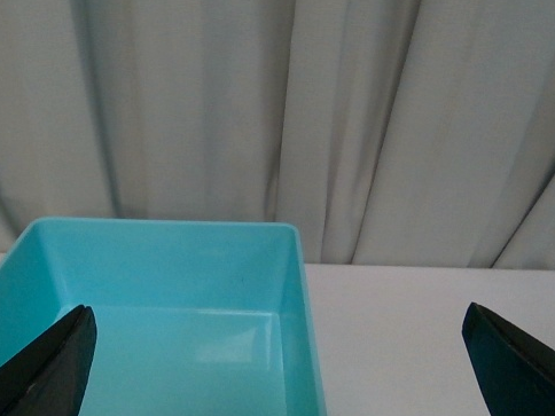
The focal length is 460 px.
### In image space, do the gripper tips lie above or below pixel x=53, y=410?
The gripper tips appear above pixel x=53, y=410 in the photo.

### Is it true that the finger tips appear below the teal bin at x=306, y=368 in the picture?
No.

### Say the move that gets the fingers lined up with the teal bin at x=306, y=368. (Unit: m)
Needs 0.039 meters to the right and 0.159 meters down to point at the teal bin at x=306, y=368.

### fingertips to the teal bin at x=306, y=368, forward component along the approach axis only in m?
0.122 meters along the approach axis.

